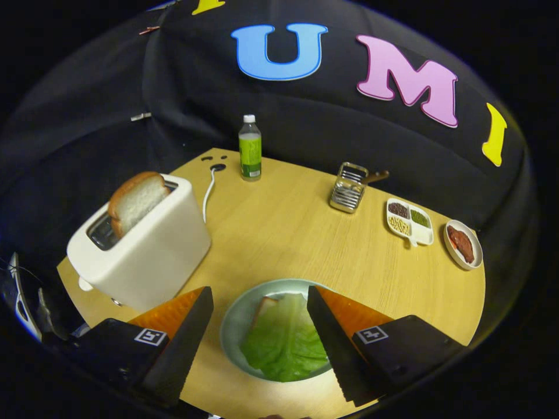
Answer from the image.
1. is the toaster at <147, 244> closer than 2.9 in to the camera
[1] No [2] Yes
1
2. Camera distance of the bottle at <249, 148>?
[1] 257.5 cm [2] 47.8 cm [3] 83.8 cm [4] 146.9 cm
2
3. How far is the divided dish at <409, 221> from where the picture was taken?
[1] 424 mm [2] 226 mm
1
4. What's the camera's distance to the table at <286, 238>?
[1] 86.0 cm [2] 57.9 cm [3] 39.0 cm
3
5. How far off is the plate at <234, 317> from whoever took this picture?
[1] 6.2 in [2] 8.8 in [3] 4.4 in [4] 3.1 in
2
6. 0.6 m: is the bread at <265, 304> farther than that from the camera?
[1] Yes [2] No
2
